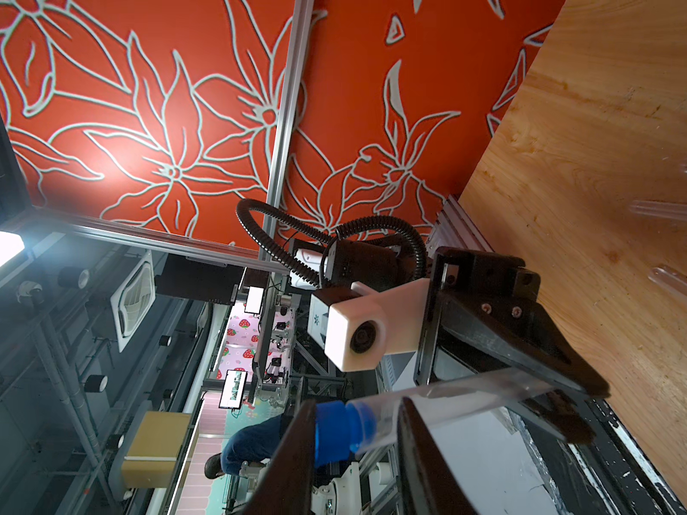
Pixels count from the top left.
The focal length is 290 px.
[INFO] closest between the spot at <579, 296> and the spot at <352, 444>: the spot at <352, 444>
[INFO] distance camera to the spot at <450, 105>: 592 millimetres
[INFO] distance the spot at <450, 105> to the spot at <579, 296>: 426 millimetres
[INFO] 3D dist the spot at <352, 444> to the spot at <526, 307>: 124 millimetres
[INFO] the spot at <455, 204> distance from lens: 669 millimetres
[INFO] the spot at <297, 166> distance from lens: 649 millimetres
